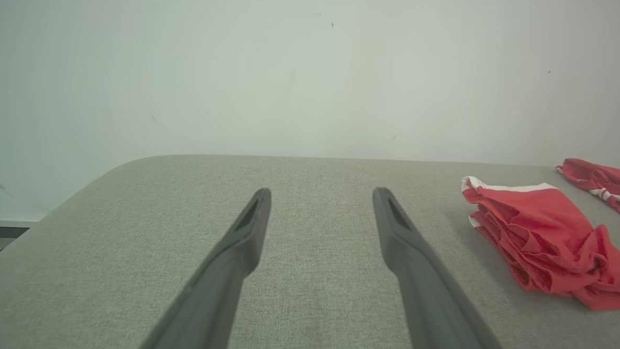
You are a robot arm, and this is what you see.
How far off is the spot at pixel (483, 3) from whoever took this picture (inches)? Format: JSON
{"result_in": 21.9}
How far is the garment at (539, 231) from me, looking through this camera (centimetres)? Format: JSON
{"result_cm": 22.6}
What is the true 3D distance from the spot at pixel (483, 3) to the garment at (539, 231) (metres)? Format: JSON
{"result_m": 0.579}
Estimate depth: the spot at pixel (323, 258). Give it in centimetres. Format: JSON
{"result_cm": 25.3}
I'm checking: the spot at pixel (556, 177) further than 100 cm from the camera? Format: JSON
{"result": false}
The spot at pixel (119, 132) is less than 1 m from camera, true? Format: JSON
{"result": true}
